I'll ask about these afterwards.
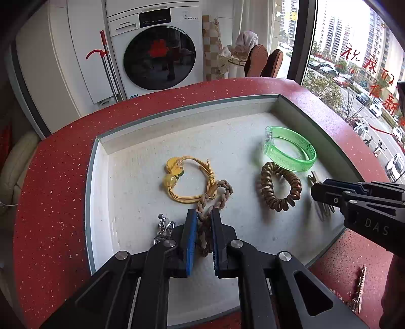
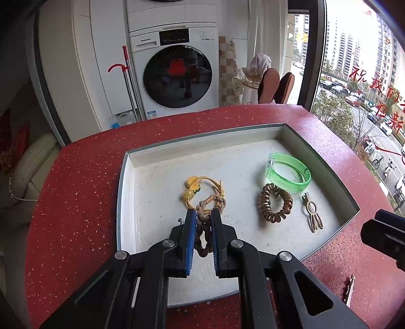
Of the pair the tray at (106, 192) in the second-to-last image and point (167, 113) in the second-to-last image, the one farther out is point (167, 113) in the second-to-last image.
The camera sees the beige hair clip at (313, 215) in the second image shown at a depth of 163 mm.
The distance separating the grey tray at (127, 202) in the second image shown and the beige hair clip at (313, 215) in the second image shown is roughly 240 mm.
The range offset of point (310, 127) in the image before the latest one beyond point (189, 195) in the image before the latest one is 34 mm.
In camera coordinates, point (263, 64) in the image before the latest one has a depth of 634 mm.
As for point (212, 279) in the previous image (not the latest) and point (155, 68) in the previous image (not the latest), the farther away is point (155, 68) in the previous image (not the latest).
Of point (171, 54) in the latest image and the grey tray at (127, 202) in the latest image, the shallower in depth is the grey tray at (127, 202) in the latest image.
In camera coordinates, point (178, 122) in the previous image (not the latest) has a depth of 198 mm.
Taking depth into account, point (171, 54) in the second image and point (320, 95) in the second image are 4459 mm apart.
